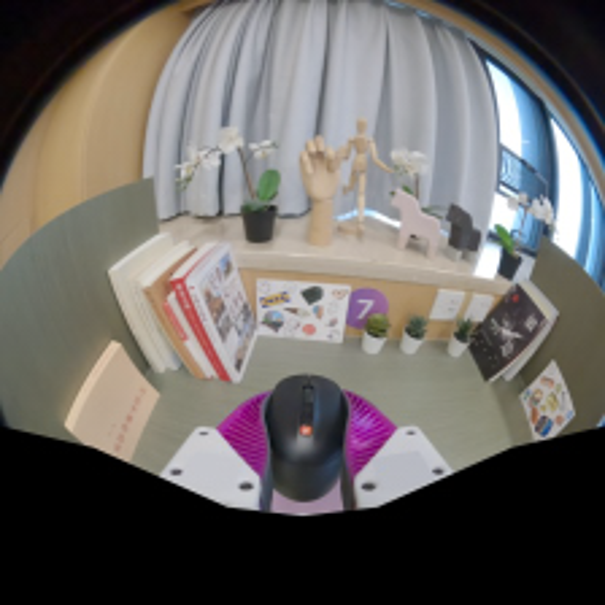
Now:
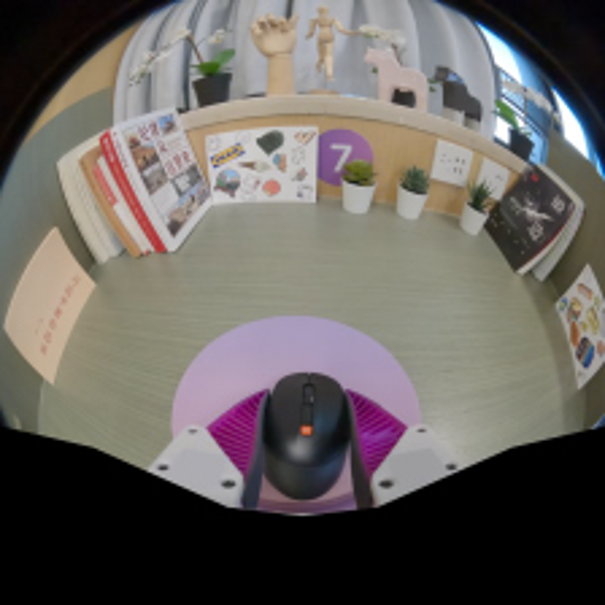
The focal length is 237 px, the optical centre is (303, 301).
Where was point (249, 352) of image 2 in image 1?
hidden
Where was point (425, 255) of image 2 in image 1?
[418, 387]
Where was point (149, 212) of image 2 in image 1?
[221, 354]
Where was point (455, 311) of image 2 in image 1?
[434, 427]
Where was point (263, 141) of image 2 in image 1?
[306, 293]
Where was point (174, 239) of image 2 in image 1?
[238, 374]
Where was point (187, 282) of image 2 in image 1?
hidden
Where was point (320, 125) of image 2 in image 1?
[352, 285]
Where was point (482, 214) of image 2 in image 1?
[464, 344]
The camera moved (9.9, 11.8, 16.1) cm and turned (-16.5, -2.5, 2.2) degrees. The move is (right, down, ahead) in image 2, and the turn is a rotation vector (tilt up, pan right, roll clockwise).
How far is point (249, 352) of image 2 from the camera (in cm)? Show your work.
Match in image 1: hidden, so can't triangulate
Estimated depth ≈ 22.9 cm
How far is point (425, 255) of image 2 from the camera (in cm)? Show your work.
Match in image 1: (418, 387)
Lens distortion: too large to triangulate
Estimated depth ≈ 32.9 cm
